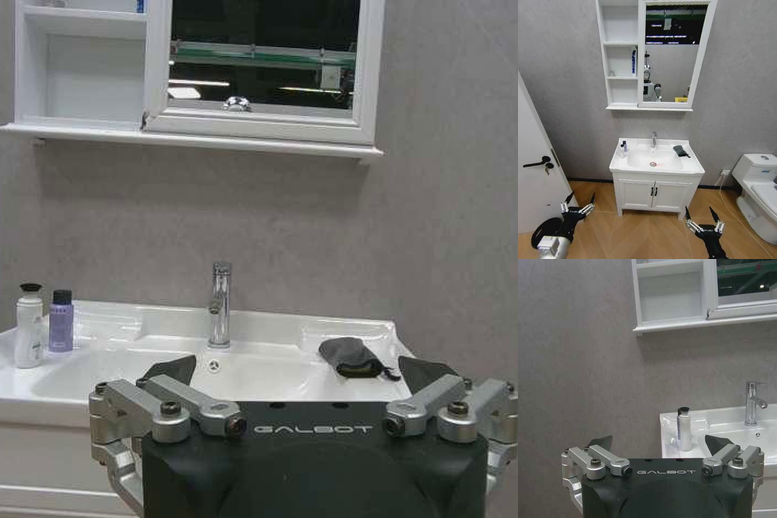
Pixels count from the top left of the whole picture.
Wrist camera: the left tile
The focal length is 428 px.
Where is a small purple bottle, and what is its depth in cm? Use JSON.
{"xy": [61, 321], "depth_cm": 80.4}
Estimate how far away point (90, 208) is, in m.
0.961
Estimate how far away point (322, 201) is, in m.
0.951
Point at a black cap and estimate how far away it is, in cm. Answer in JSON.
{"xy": [31, 287], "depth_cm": 71.5}
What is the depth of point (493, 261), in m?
0.958
